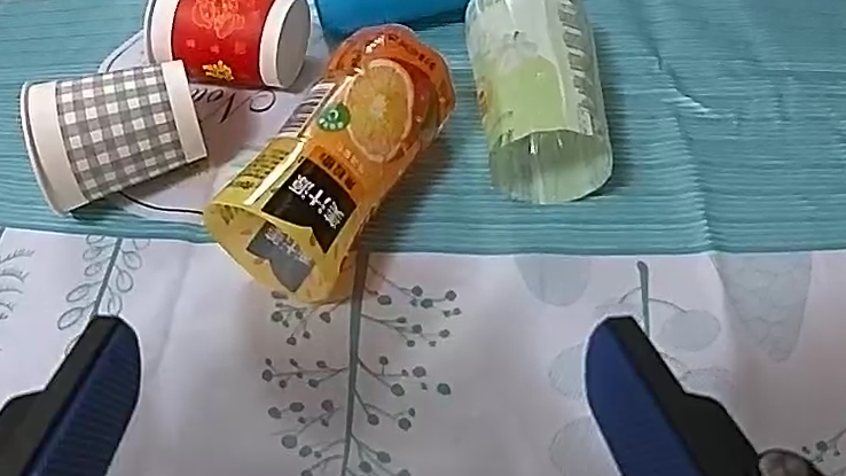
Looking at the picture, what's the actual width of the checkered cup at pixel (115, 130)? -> Roughly 6.0cm
